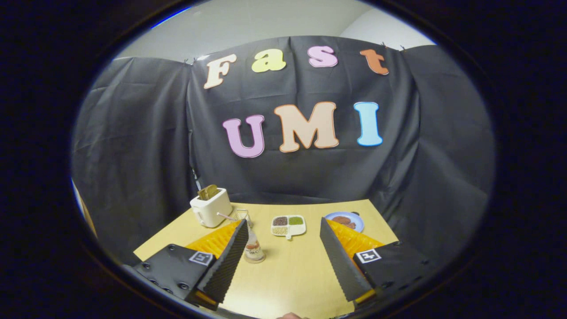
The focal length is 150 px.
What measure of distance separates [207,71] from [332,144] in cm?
115.2

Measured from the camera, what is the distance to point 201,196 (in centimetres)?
63.3

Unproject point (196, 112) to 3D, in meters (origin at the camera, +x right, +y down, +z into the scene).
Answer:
(-0.705, -0.473, 0.900)

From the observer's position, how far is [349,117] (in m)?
0.744

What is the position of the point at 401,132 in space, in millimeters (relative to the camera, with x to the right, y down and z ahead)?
(718, -234, 677)

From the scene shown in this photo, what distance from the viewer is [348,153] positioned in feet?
2.638

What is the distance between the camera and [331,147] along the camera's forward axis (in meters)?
0.814

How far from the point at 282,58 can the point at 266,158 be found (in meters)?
0.762

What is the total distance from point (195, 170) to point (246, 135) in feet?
1.927

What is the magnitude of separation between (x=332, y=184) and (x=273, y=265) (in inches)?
25.29

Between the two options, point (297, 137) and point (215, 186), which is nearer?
point (215, 186)

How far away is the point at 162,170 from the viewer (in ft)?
2.524

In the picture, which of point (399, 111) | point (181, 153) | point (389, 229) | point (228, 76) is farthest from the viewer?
point (181, 153)

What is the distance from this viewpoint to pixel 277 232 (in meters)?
0.564

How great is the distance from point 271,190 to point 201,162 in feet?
2.030

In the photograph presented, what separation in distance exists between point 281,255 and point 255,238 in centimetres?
15.0

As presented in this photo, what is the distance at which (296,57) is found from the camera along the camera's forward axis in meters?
0.662

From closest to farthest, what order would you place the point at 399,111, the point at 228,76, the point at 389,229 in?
the point at 389,229 → the point at 399,111 → the point at 228,76

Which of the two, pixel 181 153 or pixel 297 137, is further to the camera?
pixel 181 153

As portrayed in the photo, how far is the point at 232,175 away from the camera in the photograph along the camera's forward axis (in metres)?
1.003

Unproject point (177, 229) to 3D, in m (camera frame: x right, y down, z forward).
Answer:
(-0.601, 0.404, 0.549)

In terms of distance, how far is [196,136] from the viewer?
0.954 m

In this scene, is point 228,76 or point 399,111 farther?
point 228,76
